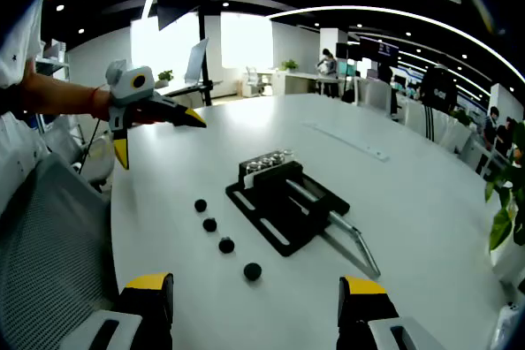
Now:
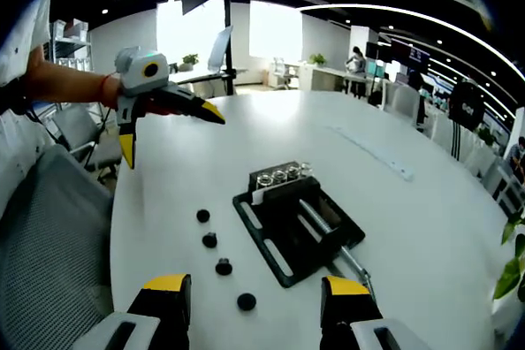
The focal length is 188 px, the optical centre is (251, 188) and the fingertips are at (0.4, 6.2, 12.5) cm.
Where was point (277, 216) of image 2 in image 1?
[267, 196]
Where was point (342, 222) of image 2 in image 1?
[327, 196]
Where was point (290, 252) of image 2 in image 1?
[284, 226]
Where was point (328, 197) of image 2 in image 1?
[311, 179]
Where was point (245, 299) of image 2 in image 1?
[251, 268]
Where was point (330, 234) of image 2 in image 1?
[317, 203]
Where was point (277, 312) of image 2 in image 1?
[281, 278]
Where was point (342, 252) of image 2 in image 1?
[331, 216]
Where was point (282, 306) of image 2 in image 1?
[284, 272]
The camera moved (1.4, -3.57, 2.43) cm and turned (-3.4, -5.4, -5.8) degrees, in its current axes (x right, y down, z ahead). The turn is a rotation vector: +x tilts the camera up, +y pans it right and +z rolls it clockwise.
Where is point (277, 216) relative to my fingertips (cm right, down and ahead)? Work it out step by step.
Match in image 1: (267, 196)
Lens distortion: small
Without the rotation = (267, 196) rotated by (3.4, 5.4, 5.8) degrees = (285, 187)
Parallax in y = 187 - 216 = -29 px
Pixels from centre = 187 - 188 = -1 px
Depth = (focal length × move down - pixels from centre × move ahead) / parallax = (188 × (-3.57) - (-1) × 2.43) / (-29) = (-671.16 - (-2.43)) / (-29) = -668.73 / (-29) = 23.1 cm
Right of the camera = (x - centre x) × depth / focal length = (277 - 251) × 23.1 / 188 = 3.2 cm
Down from the camera = (y - centre y) × depth / focal length = (216 - 188) × 23.1 / 188 = 3.4 cm
From the fingertips = (right, down, depth) - fingertips = (3.2, 3.4, 23.1) - (0.4, 6.2, 12.5) = (2.8, -2.8, 10.6) cm
Would the fingertips close on that exact spot? no
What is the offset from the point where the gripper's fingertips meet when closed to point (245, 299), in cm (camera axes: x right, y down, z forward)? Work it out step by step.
Match in image 1: (251, 268)
Lens distortion: too large to triangulate
Depth by eye ≈ 15.9 cm
Right of the camera ≈ -0.5 cm
Down from the camera ≈ 10.7 cm
From the fingertips = (right, down, depth) - fingertips = (-0.5, 10.7, 15.9) - (0.4, 6.2, 12.5) = (-0.9, 4.5, 3.4) cm
Would the fingertips close on that exact spot? no
